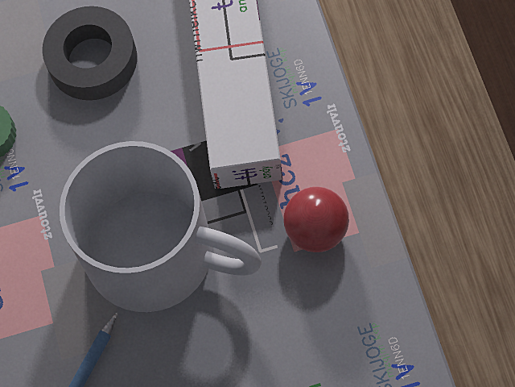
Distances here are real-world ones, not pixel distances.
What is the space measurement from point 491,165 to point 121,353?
1.08 metres

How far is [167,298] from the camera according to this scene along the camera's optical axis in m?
0.78

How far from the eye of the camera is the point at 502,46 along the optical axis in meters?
1.67

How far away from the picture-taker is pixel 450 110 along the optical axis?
1.81 m

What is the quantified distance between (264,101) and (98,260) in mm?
143

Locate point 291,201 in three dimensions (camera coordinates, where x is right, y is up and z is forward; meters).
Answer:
(0.021, -0.005, 0.779)

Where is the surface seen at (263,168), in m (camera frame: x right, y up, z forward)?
(0.004, 0.016, 0.796)

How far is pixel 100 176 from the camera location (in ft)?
2.53

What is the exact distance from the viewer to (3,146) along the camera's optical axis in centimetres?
82.8

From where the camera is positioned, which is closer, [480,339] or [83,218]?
[83,218]

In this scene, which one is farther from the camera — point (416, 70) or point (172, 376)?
point (416, 70)

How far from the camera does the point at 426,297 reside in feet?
5.63

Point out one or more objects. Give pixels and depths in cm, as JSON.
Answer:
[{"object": "ball", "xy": [316, 219], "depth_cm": 76.6}]

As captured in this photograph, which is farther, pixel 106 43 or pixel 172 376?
pixel 106 43

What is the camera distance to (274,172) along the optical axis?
2.639ft

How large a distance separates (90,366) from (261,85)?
0.20 meters

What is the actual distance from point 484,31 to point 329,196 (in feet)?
3.36

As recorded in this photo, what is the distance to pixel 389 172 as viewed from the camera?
1.78 metres
